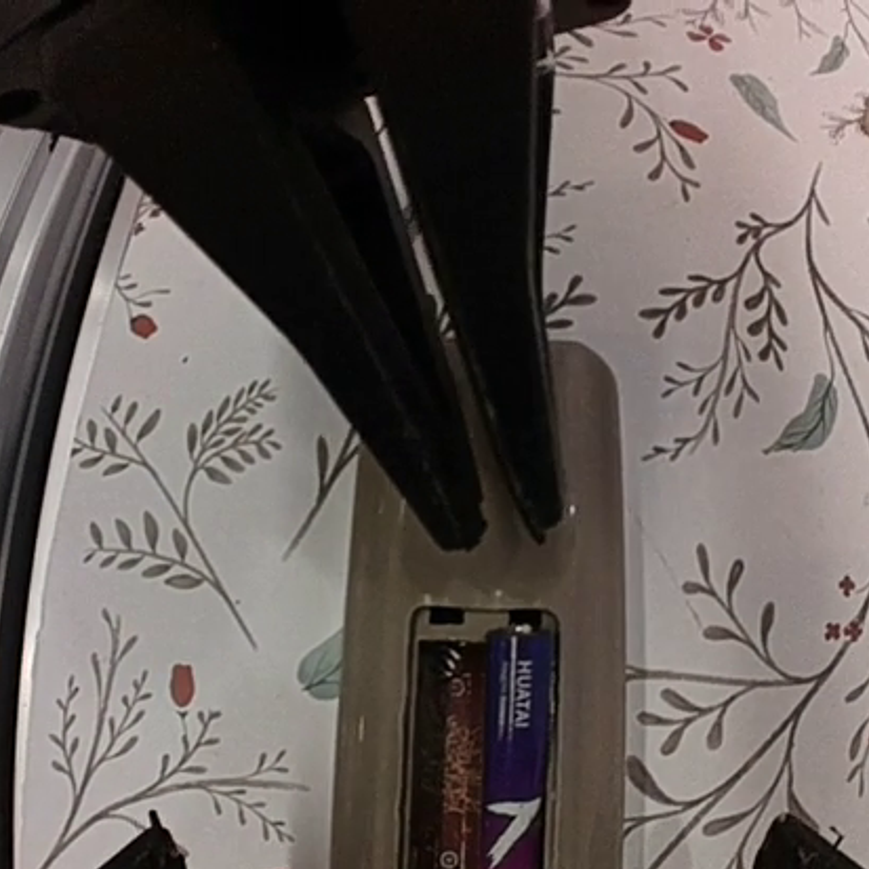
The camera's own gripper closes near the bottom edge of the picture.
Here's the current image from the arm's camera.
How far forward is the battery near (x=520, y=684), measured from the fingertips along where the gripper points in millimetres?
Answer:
Approx. 25 mm.
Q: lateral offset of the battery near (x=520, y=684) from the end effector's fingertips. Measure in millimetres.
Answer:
8 mm to the right.
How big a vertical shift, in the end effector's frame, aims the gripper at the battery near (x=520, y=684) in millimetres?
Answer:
14 mm up.
